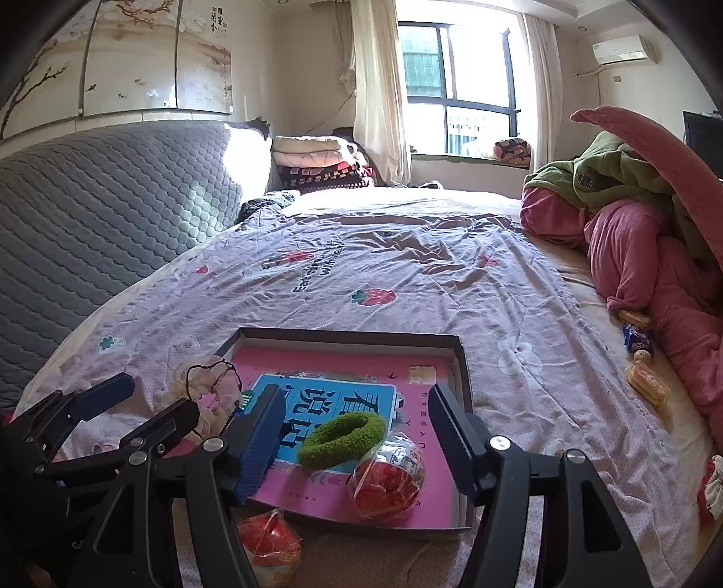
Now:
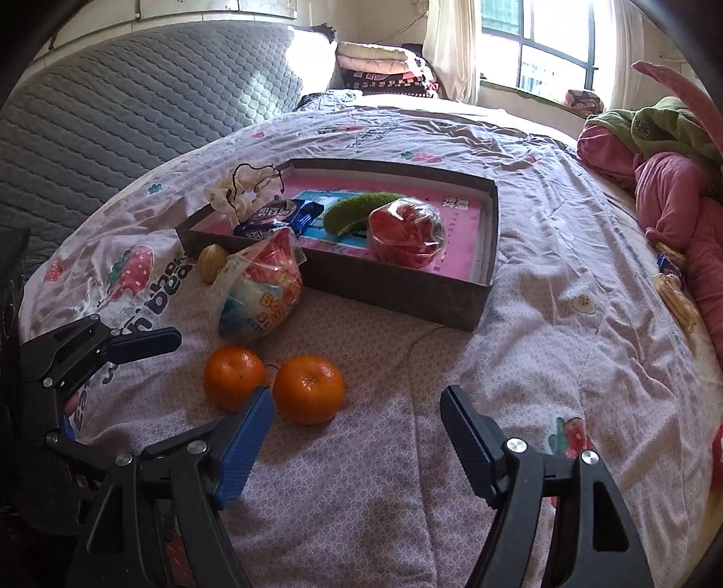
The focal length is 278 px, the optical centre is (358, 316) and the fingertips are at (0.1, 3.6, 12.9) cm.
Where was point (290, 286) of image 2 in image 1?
[294, 559]
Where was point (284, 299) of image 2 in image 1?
[291, 568]
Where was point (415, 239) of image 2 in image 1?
[399, 503]
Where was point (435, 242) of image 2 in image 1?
[417, 488]
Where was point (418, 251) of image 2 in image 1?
[403, 509]
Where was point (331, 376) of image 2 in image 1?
out of view
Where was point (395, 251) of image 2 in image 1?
[381, 516]
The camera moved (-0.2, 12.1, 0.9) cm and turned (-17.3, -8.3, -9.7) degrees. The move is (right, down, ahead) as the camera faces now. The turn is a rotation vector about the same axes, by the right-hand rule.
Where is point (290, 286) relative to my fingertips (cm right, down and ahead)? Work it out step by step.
In image 1: (294, 559)
Lens distortion: too large to triangulate
Estimated depth ~ 16.0 cm
Right of the camera = (x - centre x) * depth / focal length = (290 - 358) * 16.0 / 278 = -3.9 cm
Down from the camera = (y - centre y) * depth / focal length = (286 - 316) * 16.0 / 278 = -1.7 cm
From the fingertips = (right, down, depth) - fingertips = (-3.9, -1.7, 16.0) - (0.1, 3.6, 12.9) = (-4.0, -5.3, 3.1) cm
Between the fingers? no
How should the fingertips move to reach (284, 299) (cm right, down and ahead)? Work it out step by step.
In image 1: (291, 568)
Lens distortion: too large to triangulate
Estimated depth ~ 15.9 cm
Right of the camera ~ -4.4 cm
Down from the camera ~ -1.0 cm
From the fingertips = (right, down, depth) - fingertips = (-4.4, -1.0, 15.9) - (0.1, 3.6, 12.9) = (-4.5, -4.6, 3.0) cm
Between the fingers? no
